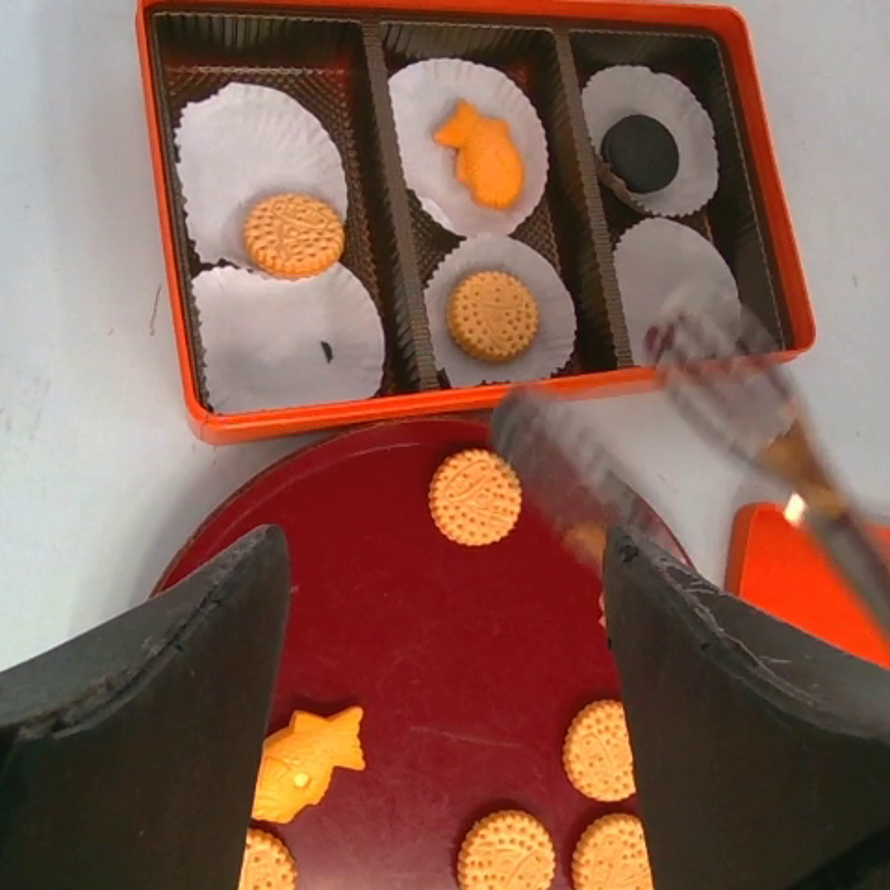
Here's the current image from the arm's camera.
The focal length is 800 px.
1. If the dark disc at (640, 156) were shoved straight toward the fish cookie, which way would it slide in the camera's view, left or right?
left
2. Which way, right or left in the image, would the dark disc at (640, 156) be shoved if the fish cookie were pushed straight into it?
right
